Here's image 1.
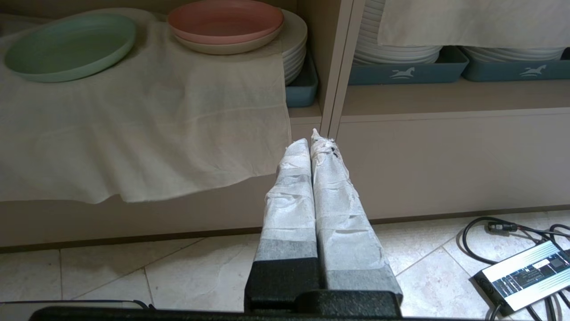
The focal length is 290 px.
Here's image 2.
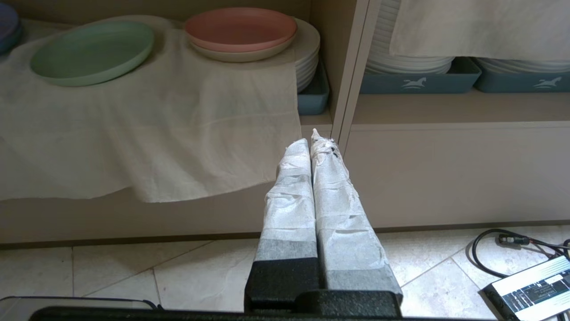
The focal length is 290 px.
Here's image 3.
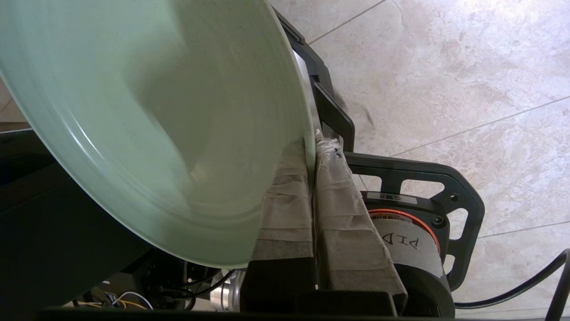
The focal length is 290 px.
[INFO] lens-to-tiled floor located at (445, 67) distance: 23.0 inches.
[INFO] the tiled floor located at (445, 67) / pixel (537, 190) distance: 15.2 inches.
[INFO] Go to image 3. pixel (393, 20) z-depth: 22.1 inches.
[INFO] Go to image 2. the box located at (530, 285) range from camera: 25.3 inches.
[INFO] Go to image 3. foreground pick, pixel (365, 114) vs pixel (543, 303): Pixel (365, 114).
